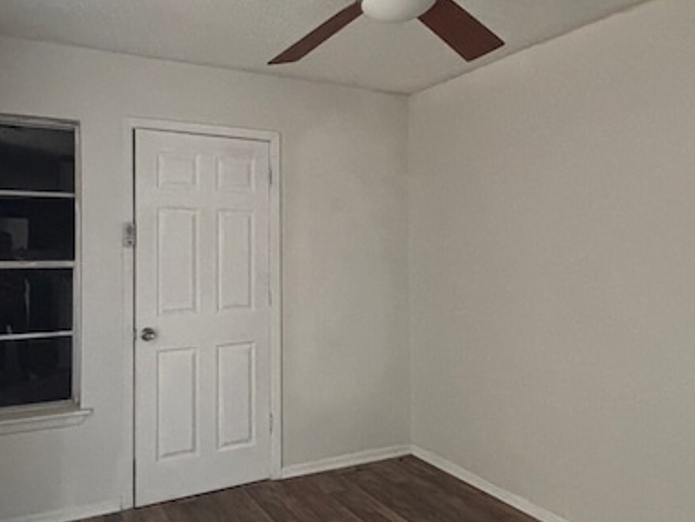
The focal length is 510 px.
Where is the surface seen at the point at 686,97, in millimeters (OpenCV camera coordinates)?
(1385, -686, 2334)

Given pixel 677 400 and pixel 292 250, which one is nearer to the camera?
pixel 677 400

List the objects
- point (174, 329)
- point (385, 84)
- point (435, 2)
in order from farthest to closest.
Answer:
point (385, 84)
point (174, 329)
point (435, 2)

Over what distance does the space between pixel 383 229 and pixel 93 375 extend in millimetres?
2090

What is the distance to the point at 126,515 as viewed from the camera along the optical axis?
8.78 feet

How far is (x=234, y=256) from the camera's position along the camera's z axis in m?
3.08

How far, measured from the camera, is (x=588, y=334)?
8.90 ft

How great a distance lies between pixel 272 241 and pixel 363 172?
2.75ft

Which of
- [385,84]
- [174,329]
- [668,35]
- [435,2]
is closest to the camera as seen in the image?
[435,2]

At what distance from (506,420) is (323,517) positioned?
1.16 m

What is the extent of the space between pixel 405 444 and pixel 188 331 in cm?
179

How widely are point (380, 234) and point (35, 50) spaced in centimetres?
238

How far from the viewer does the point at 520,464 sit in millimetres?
3033

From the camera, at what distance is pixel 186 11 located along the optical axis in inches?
88.5

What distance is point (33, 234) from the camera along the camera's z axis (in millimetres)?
2538

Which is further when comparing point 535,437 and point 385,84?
point 385,84

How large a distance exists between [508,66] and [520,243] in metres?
1.02

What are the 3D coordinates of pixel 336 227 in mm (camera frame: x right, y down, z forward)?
(-96, -231, 3459)

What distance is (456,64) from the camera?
313 cm

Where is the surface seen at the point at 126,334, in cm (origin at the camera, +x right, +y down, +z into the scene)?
(-124, 41, 273)

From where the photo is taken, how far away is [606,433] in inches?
104

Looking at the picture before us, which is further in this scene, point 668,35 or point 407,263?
point 407,263

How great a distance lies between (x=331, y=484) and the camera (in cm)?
320
